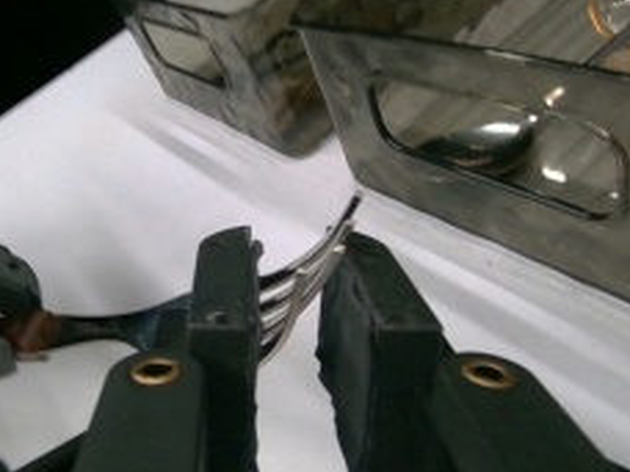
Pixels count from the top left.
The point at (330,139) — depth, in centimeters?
About 28.8 centimeters.
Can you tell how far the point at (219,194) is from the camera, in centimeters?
Around 28.7 centimeters.
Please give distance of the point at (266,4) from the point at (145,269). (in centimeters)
Close to 12.6 centimeters.
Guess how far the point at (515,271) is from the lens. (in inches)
It's about 8.0 inches away.
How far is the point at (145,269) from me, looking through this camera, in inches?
Maybe 10.5 inches.
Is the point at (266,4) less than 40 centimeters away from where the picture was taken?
Yep.
